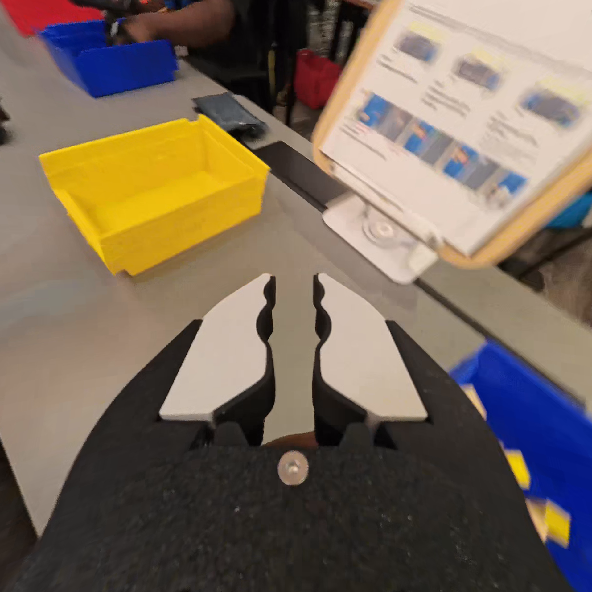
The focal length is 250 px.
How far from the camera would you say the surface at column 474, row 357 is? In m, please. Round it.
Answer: 0.29 meters
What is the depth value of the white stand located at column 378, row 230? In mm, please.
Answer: 515 millimeters
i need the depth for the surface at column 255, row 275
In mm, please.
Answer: 434 millimeters
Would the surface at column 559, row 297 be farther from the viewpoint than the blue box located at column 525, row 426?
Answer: yes
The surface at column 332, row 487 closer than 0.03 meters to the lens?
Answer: no
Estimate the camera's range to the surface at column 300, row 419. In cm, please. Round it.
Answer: 32 centimeters
